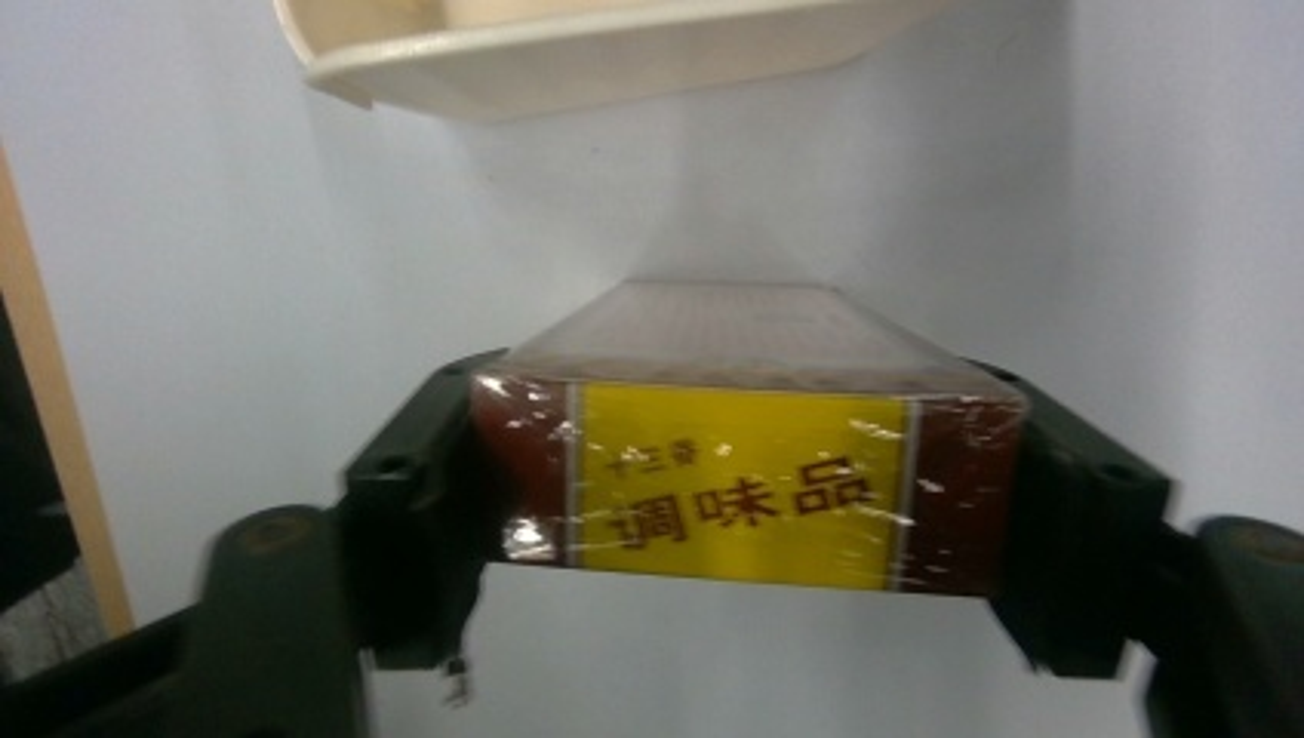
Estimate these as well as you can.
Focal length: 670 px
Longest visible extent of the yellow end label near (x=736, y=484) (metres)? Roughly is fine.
0.03
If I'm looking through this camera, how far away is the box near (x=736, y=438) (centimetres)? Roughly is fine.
7
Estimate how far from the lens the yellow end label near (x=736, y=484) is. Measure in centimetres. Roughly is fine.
7
